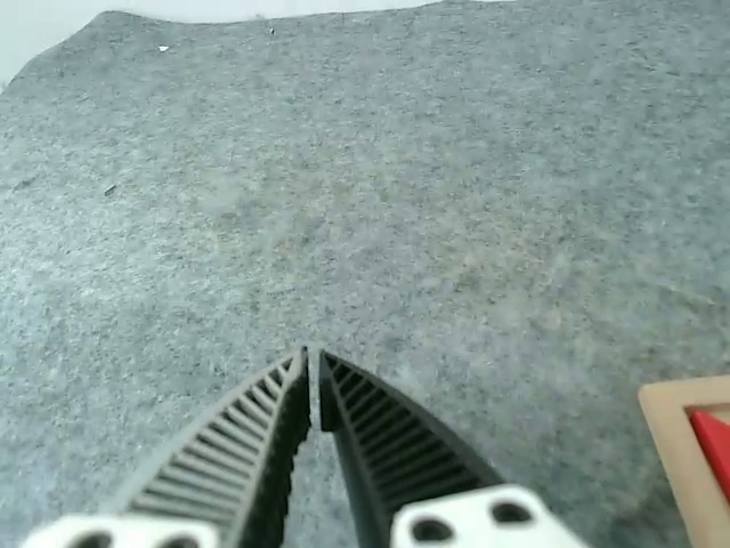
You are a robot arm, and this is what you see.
<question>Of point column 272, row 67 and point column 622, row 521, which is a longer way from the camera? Return JSON.</question>
<answer>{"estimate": "point column 272, row 67"}</answer>
<question>is point column 49, row 388 further away than 13 cm from cam
Return JSON.</question>
<answer>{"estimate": true}</answer>
<question>What distance is point column 192, row 515 from the camera at (centimeters)? Return JSON.</question>
<answer>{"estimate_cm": 7.8}</answer>
<question>Out of point column 219, row 303 and point column 353, row 430, which is closer in? Return JSON.</question>
<answer>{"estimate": "point column 353, row 430"}</answer>
<question>distance from point column 49, row 388 to point column 192, row 515 (centimeters)? Return JSON.</question>
<answer>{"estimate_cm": 20.0}</answer>
<question>Find the depth of point column 363, row 472. (in centimeters) Return JSON.</question>
<answer>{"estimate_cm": 8.9}</answer>
<question>Estimate the real-world distance between point column 272, row 67 and point column 219, row 303. (in centimeters) Return JSON.</question>
<answer>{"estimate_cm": 21.5}</answer>
